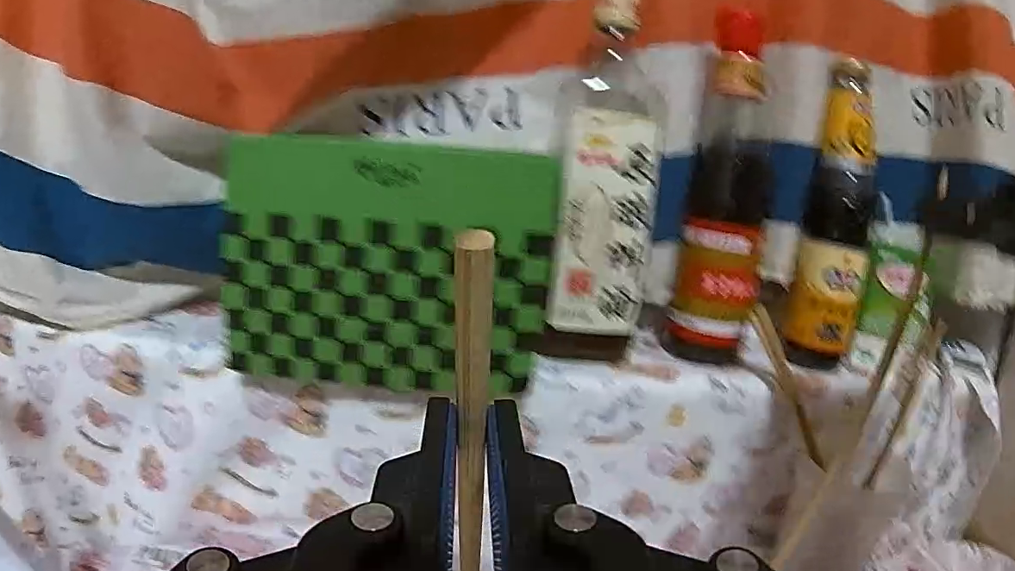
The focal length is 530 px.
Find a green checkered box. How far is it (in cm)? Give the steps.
Pixel: (380, 269)
Endpoints: (220, 252), (551, 278)
Size in the image = √((551 − 220)² + (278 − 252)²) = 332 px
Actual size ≈ 17.7 cm
Distance = focal length × actual size ÷ size in the image = 530 × 17.7 ÷ 332 = 28.3 cm
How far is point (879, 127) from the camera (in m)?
0.344
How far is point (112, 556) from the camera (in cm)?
28.6
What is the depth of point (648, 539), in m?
0.347
